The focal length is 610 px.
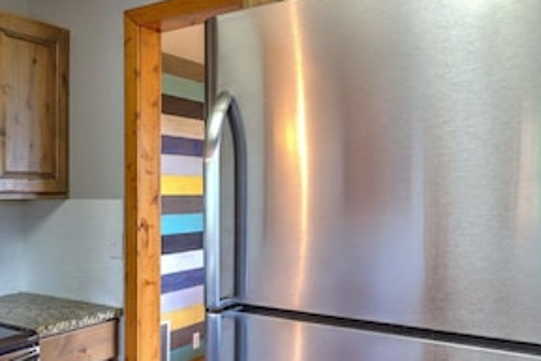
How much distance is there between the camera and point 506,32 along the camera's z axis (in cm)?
105

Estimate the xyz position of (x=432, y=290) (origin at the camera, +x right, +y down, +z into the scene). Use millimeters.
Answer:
(262, 185, 1057)

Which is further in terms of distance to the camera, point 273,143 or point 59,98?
point 59,98

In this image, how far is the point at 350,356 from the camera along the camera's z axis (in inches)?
43.4

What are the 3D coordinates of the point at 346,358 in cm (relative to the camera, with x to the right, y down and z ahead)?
(13, 32, 111)

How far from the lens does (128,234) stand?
2526 millimetres

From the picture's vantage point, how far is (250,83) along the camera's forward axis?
126cm

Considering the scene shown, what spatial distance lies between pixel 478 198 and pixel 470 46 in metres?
0.24

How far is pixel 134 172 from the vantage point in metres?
2.54

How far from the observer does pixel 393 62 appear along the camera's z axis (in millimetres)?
1125

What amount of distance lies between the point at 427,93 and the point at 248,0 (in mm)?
609

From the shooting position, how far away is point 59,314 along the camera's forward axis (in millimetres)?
2330

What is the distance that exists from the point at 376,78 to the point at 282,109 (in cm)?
18

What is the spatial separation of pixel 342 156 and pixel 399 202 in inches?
5.1

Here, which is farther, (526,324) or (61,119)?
(61,119)

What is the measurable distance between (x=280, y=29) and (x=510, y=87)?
0.42 m

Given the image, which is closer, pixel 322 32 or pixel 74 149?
pixel 322 32

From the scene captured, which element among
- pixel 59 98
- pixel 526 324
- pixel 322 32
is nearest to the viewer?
pixel 526 324

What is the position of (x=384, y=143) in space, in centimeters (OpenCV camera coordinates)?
(19, -6, 112)

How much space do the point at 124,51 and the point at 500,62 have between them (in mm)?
1871

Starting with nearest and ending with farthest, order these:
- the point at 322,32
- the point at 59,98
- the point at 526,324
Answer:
1. the point at 526,324
2. the point at 322,32
3. the point at 59,98

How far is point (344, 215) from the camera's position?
44.7 inches

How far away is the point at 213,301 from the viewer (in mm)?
1210
